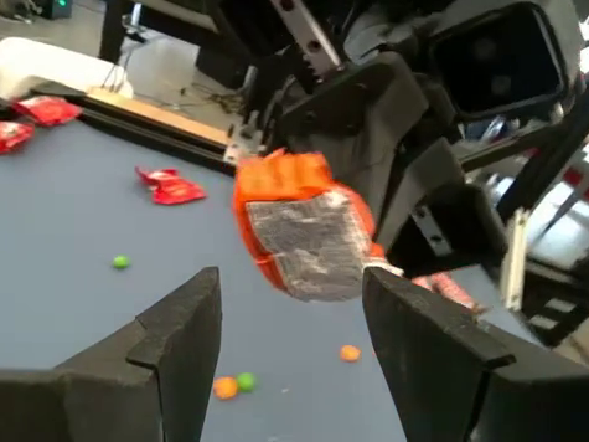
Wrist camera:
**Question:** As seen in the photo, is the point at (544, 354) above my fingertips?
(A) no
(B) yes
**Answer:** A

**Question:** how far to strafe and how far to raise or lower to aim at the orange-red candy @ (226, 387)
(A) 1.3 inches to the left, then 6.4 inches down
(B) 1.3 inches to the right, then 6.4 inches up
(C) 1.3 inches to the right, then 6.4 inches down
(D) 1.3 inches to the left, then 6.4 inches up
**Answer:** A

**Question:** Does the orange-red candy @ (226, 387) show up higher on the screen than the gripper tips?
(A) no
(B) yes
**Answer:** A

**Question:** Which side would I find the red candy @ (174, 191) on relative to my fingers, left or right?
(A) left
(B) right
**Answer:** A

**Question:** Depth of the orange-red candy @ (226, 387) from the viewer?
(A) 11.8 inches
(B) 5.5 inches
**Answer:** A

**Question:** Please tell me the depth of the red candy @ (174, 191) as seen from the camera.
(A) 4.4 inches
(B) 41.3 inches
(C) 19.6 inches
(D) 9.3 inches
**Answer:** C

